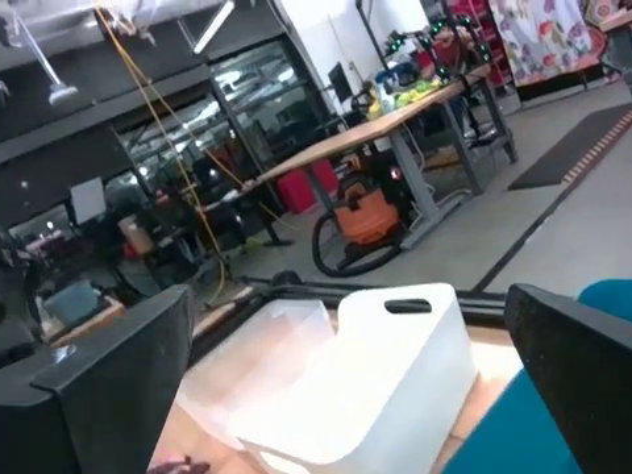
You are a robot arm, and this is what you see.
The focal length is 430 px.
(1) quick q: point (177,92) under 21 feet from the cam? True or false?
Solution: true
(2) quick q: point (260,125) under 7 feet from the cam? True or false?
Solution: false
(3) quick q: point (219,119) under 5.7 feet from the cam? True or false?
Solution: false
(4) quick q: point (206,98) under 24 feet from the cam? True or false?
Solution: true
